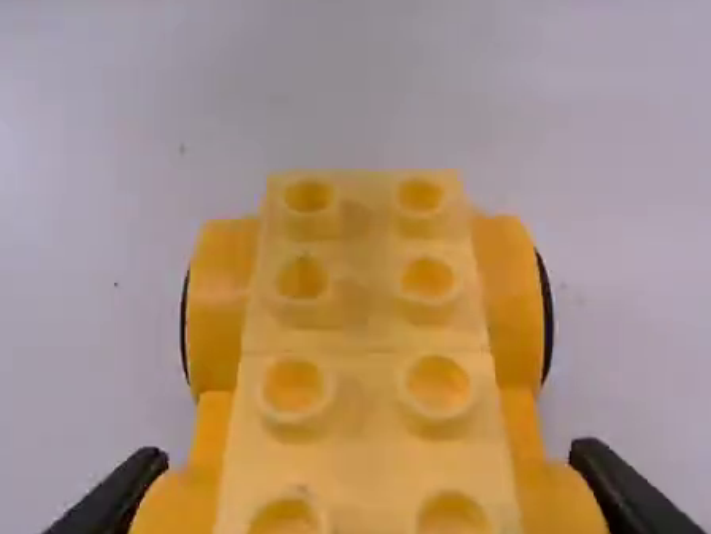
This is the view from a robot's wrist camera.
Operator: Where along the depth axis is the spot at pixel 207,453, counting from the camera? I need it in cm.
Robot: ~8.3 centimeters
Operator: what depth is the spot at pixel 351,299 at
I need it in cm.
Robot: ~8.5 centimeters
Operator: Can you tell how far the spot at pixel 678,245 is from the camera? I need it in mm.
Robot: ~149 millimeters
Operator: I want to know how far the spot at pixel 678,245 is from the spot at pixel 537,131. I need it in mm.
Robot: ~53 millimeters
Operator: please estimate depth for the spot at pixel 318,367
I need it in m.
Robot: ~0.077 meters
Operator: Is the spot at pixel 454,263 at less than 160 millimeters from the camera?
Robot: yes
